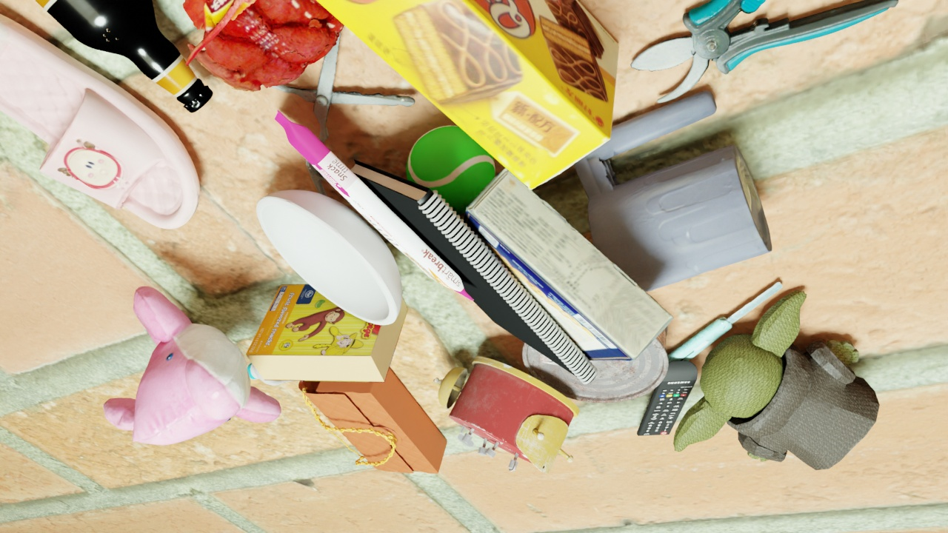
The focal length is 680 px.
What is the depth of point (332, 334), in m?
0.632
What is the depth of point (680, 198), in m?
0.440
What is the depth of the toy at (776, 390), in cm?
60.5
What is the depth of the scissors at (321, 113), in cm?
51.6
